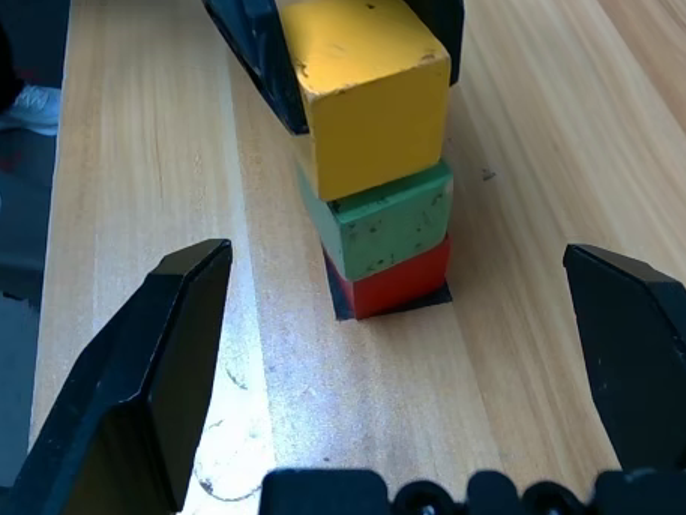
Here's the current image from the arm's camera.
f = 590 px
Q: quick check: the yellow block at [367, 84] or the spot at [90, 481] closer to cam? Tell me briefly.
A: Going with the spot at [90, 481].
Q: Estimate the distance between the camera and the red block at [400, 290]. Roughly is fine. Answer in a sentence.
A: It's about 9 inches away.
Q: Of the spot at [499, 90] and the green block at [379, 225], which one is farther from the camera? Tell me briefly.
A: The spot at [499, 90], by depth.
